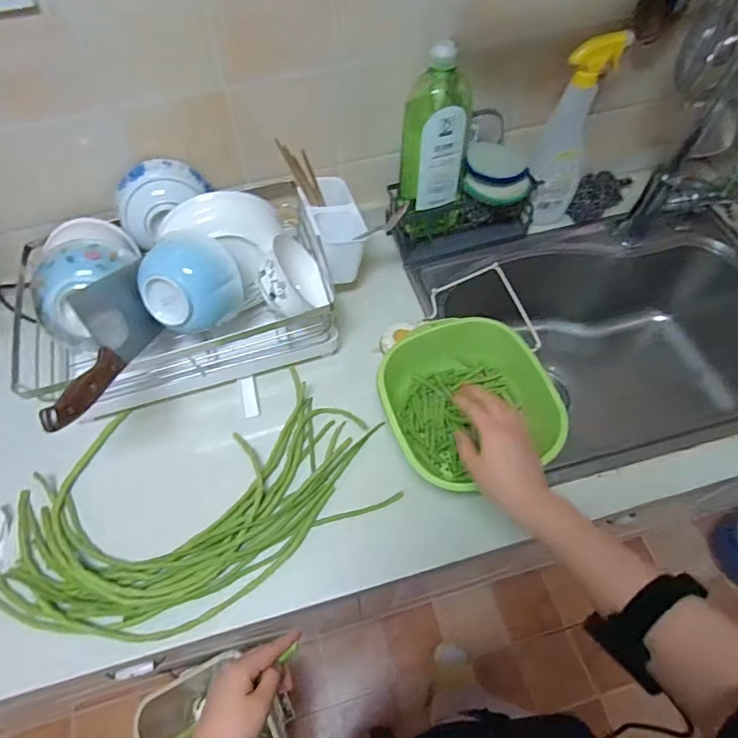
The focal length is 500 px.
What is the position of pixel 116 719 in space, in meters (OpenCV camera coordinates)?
(-0.613, 0.846, 1.172)

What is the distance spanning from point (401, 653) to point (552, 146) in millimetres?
1114

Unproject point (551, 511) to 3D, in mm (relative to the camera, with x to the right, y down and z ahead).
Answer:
(164, 129, 463)

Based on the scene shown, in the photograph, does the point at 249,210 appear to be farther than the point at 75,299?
Yes

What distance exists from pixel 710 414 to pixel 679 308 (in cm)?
20.4

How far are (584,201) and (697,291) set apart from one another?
27.4 centimetres

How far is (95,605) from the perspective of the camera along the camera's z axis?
0.573 m

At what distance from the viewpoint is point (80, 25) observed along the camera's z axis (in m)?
0.563

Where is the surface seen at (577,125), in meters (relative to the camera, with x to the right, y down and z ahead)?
(0.306, -0.360, 0.766)

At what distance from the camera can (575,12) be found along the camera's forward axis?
2.431 feet

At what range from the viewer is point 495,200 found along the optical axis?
795 millimetres

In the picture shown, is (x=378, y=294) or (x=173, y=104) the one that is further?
(x=378, y=294)

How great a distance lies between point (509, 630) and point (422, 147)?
3.874 feet

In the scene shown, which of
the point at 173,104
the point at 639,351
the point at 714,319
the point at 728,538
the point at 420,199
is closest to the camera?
the point at 173,104

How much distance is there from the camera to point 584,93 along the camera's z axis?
728 millimetres

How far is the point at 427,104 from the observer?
69.2cm

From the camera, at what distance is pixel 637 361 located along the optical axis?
3.531 feet

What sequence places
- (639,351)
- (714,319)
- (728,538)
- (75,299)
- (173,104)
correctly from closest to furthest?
(75,299), (173,104), (714,319), (639,351), (728,538)

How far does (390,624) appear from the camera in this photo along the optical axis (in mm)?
1198

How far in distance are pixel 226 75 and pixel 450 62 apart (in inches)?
11.57

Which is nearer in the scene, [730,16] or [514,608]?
[730,16]

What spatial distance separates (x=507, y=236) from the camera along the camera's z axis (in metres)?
0.866

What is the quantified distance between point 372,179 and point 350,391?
34.5 cm
